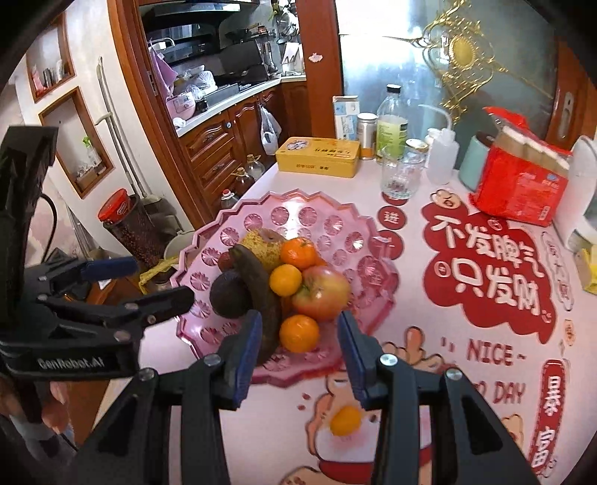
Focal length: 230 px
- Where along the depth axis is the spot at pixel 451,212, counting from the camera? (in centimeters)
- I'd estimate 37.9 cm.
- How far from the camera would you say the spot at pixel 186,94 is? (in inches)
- Depth: 35.6 in.
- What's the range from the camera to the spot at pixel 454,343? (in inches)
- Maybe 9.3 in.
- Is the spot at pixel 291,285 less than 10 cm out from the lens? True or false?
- false
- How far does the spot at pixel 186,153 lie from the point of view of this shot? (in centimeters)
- It's about 102.1 cm away.
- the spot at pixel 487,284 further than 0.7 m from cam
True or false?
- false
